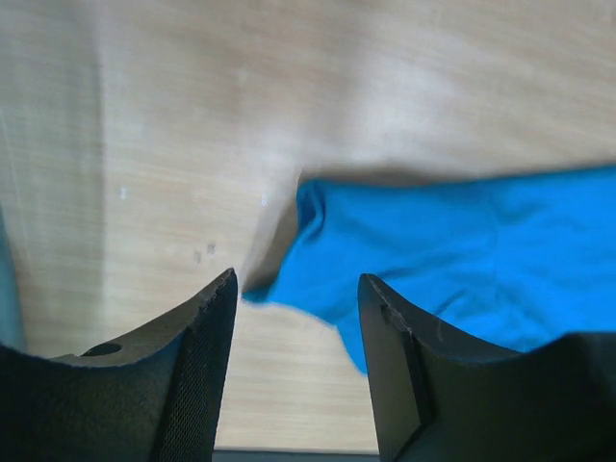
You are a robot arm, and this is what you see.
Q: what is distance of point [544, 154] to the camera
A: Maybe 22.8 cm.
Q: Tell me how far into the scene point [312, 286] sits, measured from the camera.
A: Around 26.5 cm.
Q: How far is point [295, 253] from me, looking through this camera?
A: Depth: 23.4 cm.
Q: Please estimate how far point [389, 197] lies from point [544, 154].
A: My estimate is 10.0 cm.
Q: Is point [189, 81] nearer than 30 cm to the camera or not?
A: yes
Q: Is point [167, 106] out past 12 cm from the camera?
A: yes
